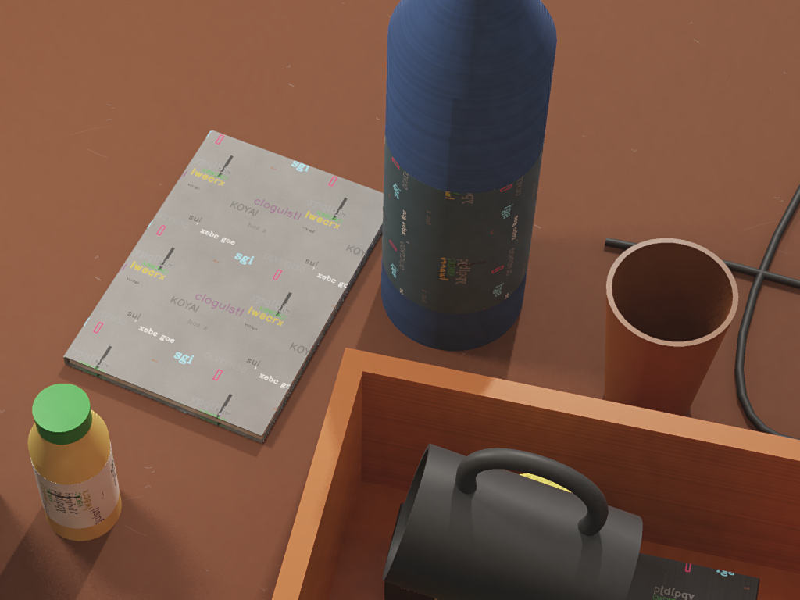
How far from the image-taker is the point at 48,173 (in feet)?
4.163

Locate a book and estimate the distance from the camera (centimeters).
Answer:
(231, 286), 121.1 centimeters

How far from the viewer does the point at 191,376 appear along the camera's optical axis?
1.174 metres

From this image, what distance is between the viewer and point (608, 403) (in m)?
1.039

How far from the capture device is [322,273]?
3.997 feet

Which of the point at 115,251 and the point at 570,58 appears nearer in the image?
the point at 115,251

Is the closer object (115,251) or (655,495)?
(655,495)

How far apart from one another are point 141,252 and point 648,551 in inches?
14.12

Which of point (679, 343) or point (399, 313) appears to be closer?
point (679, 343)

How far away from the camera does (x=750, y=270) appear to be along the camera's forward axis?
4.042 feet

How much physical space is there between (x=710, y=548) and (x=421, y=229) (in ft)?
0.791

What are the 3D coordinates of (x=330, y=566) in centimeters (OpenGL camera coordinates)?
(-3.7, -14.4, -107.9)

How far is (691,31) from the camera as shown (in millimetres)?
1351

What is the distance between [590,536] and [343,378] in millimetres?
164

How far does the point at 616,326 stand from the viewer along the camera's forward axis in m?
1.091

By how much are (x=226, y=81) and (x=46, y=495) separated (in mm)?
349

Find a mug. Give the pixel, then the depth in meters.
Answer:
[509, 531], 0.955 meters

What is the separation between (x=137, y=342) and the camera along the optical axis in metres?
1.186

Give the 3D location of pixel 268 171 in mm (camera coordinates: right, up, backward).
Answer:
(-83, 82, -1262)
